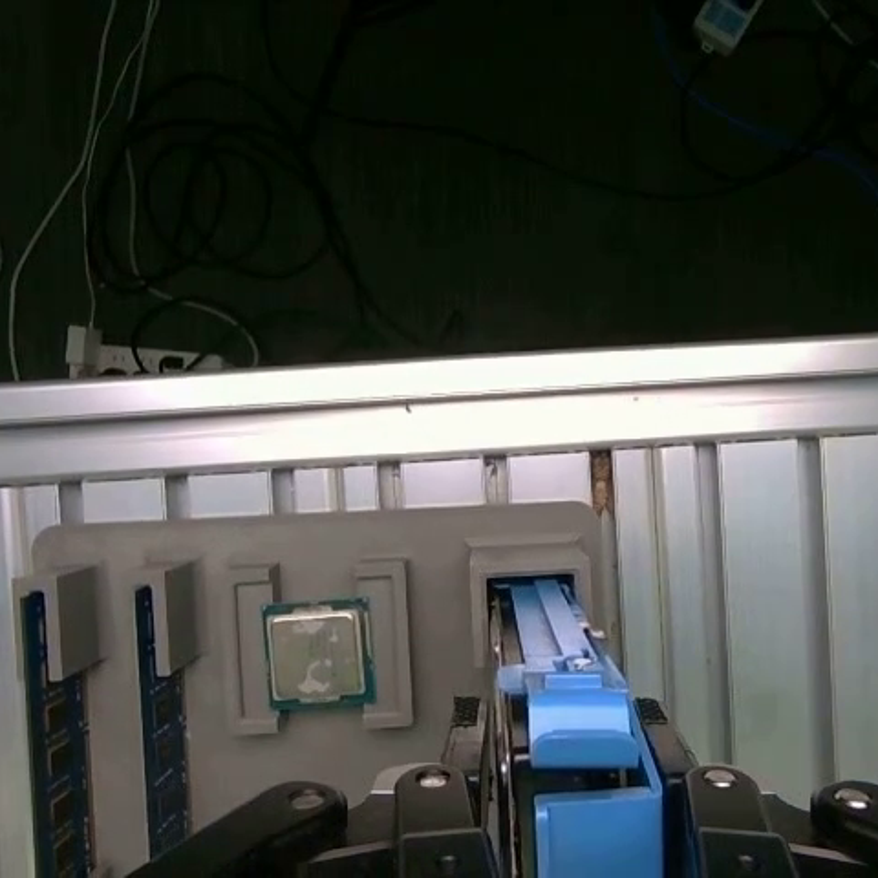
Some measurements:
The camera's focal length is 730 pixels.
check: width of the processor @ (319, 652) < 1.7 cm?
No
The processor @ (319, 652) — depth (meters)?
Approx. 0.250 m
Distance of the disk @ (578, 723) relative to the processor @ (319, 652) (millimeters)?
Approx. 157 mm
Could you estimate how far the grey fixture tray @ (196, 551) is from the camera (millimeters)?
Approx. 260 mm
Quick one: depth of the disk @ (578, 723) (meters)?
Approx. 0.117 m
